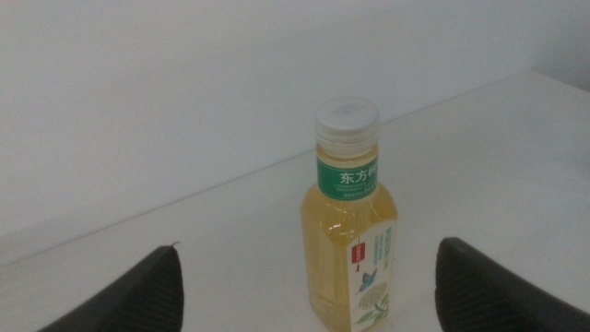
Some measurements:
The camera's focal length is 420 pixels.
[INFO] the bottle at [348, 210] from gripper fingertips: 16 cm
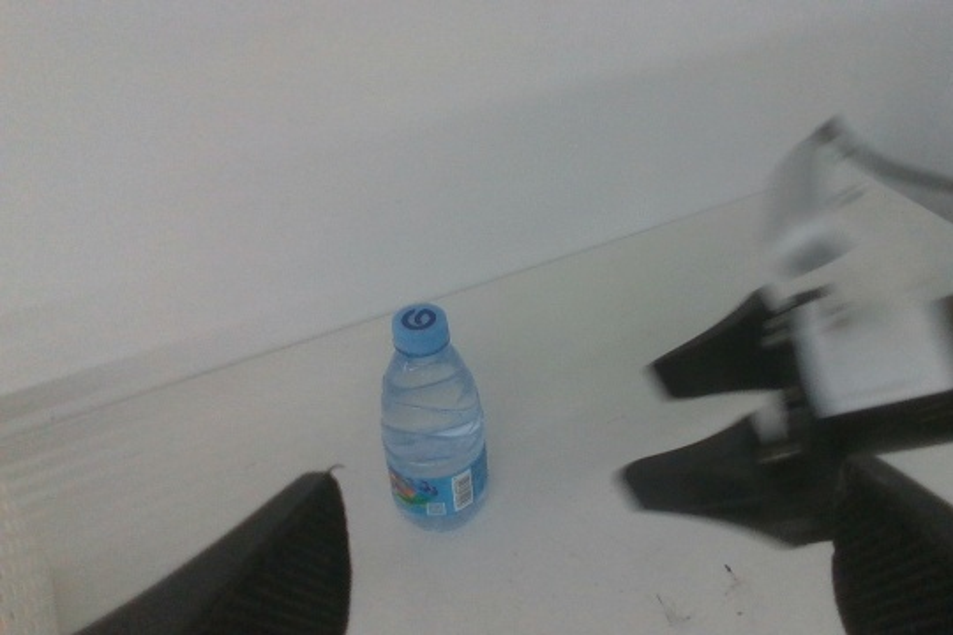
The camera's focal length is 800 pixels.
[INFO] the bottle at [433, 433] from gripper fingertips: 37 cm
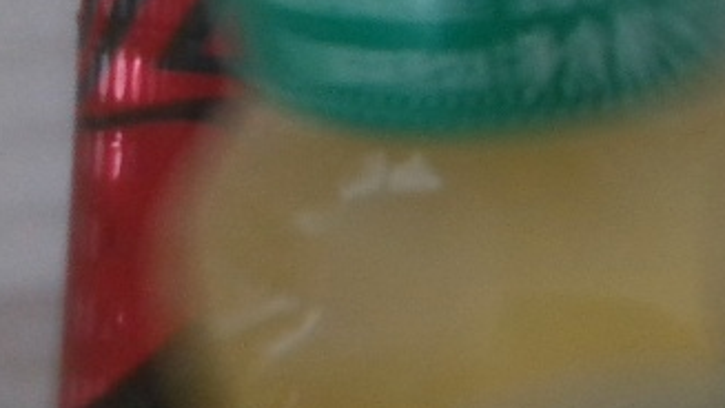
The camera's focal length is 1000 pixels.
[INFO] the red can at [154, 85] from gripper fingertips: 12 cm
